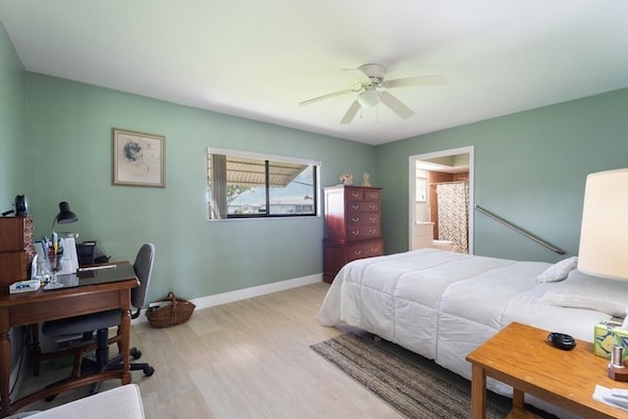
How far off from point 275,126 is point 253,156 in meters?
0.59

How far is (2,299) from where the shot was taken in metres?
1.37

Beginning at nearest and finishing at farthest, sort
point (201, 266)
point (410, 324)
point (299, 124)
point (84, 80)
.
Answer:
point (410, 324) → point (84, 80) → point (201, 266) → point (299, 124)

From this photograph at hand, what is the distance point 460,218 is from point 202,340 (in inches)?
232

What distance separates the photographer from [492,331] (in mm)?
1578

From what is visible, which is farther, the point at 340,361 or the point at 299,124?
the point at 299,124

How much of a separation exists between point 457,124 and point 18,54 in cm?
478

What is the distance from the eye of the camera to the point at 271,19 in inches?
68.3

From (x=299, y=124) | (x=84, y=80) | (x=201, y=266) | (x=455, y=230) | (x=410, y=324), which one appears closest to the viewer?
(x=410, y=324)

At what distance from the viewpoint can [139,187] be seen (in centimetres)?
287

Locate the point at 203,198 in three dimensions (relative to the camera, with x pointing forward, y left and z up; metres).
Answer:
(3.28, 1.34, 0.13)

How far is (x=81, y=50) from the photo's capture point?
2.06 meters

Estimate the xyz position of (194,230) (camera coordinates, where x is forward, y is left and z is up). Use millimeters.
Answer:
(3218, 1430, -250)

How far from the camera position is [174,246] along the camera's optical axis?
3.07 meters

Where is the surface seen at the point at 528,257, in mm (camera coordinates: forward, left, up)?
(3360, -2663, -604)

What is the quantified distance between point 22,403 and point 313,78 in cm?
296

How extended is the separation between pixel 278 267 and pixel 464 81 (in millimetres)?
3137

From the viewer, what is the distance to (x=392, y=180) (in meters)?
4.96

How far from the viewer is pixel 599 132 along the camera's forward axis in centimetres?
290

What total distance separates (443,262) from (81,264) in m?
3.23

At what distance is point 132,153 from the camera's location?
2809mm

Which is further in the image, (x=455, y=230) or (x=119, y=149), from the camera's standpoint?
(x=455, y=230)
